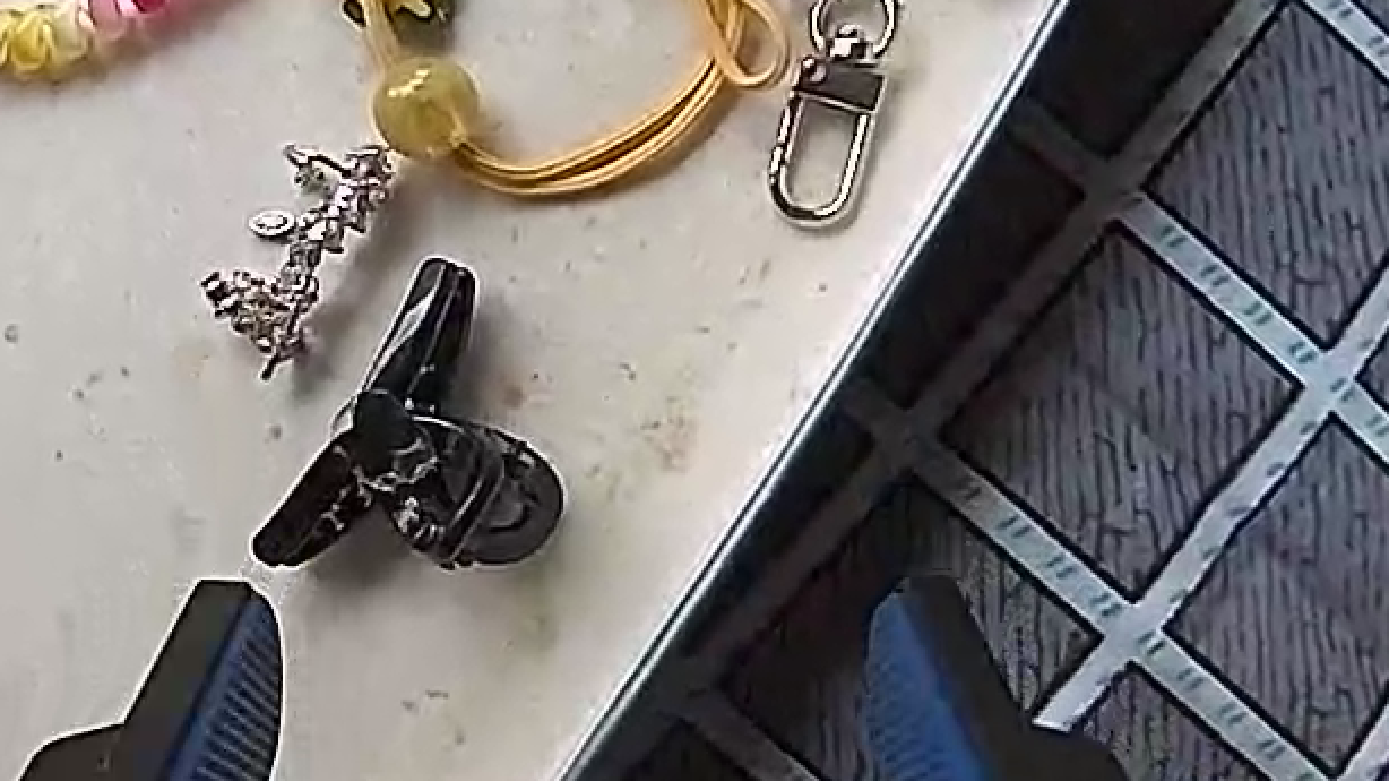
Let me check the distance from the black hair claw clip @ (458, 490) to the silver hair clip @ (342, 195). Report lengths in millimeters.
~43 millimeters

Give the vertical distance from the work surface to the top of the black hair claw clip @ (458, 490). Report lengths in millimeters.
~19 millimeters

